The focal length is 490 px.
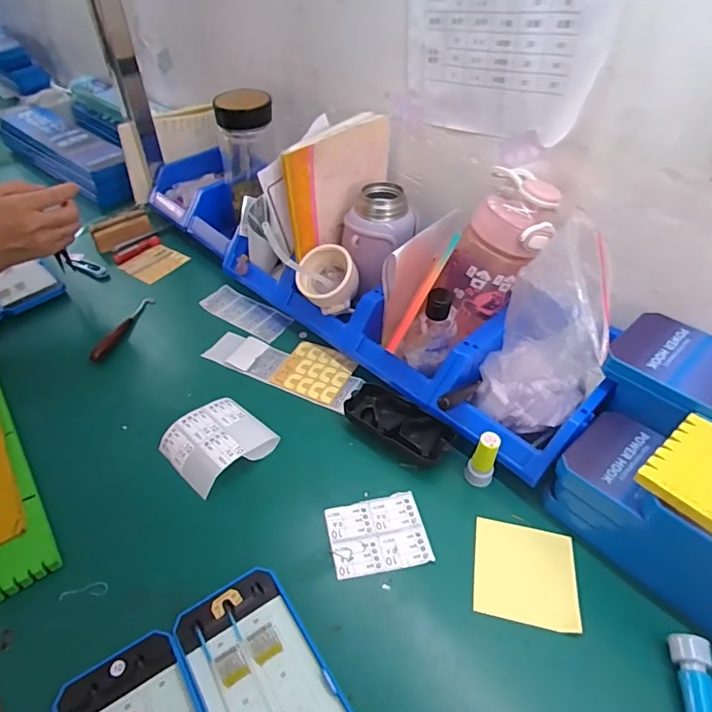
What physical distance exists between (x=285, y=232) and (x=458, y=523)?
1.221 ft

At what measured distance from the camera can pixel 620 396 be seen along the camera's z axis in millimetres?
467

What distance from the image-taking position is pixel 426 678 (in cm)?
36.0

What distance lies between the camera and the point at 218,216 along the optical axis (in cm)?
74.7

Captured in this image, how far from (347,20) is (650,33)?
12.88 inches

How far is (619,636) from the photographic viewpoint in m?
0.384

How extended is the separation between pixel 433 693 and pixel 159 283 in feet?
2.017

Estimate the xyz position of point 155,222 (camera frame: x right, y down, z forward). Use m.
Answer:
(-0.342, -0.225, 0.815)

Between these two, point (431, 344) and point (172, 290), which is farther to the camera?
point (172, 290)

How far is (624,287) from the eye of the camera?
506 mm

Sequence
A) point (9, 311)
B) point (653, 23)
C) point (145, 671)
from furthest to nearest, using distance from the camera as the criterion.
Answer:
point (9, 311) → point (653, 23) → point (145, 671)

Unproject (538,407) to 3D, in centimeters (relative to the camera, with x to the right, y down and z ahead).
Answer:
(16.8, 4.9, 47.8)

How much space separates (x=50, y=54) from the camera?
4.314 feet

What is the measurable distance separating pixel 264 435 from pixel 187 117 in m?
0.608

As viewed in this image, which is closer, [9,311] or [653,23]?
[653,23]

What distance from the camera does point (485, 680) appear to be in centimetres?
36.4

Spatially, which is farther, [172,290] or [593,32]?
[172,290]

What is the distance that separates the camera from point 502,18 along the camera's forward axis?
18.21 inches

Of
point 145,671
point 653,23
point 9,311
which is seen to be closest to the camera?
point 145,671

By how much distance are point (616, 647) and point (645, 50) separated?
1.478 ft

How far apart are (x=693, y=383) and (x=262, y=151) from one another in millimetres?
596

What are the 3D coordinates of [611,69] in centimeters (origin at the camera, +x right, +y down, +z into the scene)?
(20.2, -22.9, 42.5)

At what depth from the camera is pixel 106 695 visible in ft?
1.099
